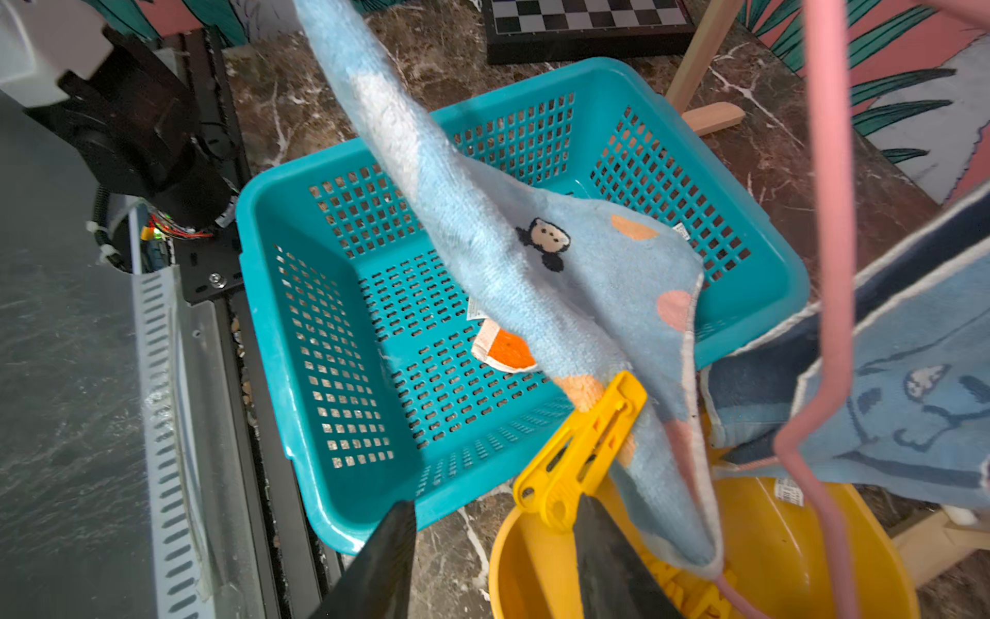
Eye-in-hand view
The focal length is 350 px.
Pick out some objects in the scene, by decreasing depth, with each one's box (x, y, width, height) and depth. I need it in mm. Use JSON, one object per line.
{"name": "chessboard", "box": [482, 0, 213, 64], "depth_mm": 445}
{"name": "wooden stand", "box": [665, 0, 80, 135], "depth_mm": 419}
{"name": "teal plastic basket", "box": [237, 59, 571, 494], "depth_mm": 290}
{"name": "yellow plastic bowl", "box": [489, 478, 430, 141], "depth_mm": 262}

